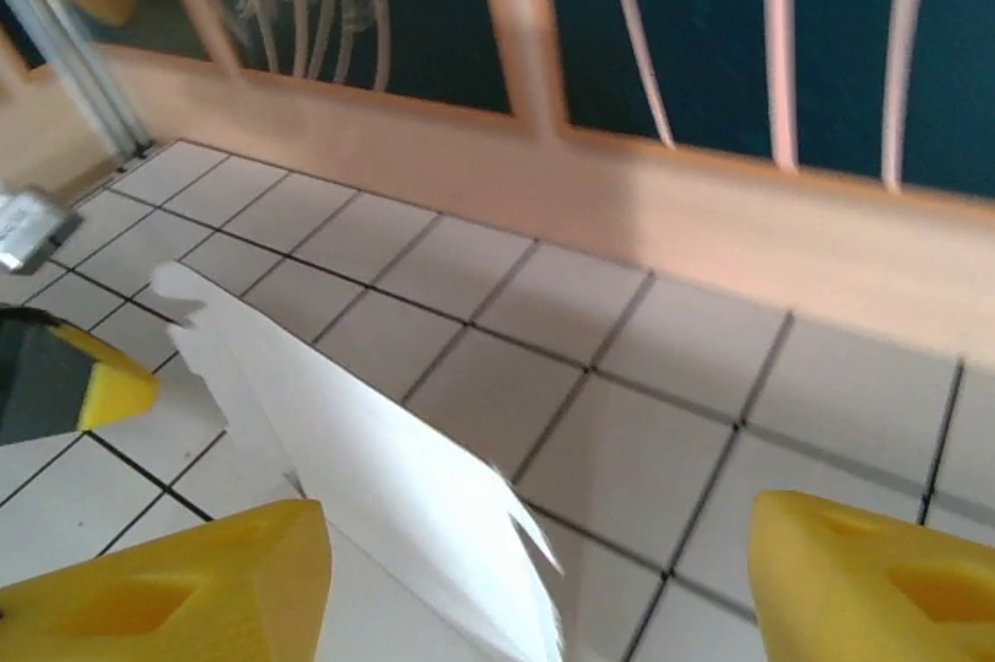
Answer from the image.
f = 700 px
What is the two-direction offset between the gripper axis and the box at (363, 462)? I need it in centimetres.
left by 7.1 cm, then down by 13.8 cm
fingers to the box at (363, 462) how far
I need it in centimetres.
23.0 cm
